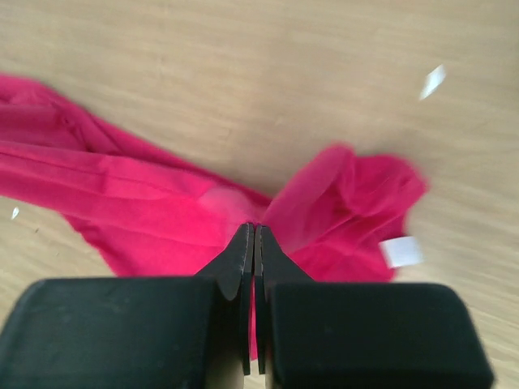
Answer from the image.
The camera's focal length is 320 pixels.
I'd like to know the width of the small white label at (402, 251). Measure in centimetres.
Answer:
It measures about 2.5 centimeters.
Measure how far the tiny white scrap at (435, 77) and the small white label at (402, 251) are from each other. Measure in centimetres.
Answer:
Looks like 17.0 centimeters.
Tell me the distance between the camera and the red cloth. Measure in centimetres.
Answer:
36.8 centimeters or so.
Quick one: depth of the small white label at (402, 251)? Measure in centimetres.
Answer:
Depth: 29.0 centimeters.
